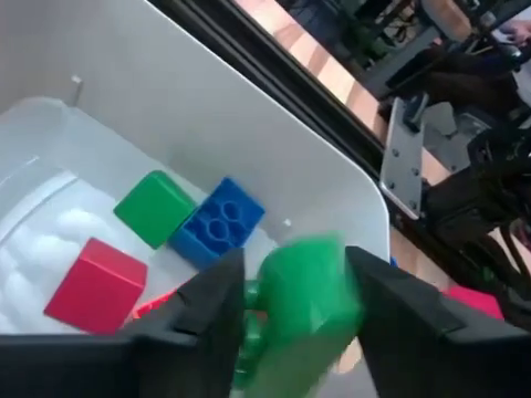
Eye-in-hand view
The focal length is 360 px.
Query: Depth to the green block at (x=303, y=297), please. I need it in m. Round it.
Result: The estimated depth of the green block at (x=303, y=297) from the camera is 0.09 m.
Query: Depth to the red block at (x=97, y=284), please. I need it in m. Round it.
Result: The estimated depth of the red block at (x=97, y=284) from the camera is 0.15 m.
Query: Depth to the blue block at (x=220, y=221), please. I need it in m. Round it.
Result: The estimated depth of the blue block at (x=220, y=221) from the camera is 0.19 m.
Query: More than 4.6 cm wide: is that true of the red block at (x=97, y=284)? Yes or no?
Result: No.
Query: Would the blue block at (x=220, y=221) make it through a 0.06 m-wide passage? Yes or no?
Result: Yes.
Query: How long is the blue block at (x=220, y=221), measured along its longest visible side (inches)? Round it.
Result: In real life, the blue block at (x=220, y=221) is about 2 in long.
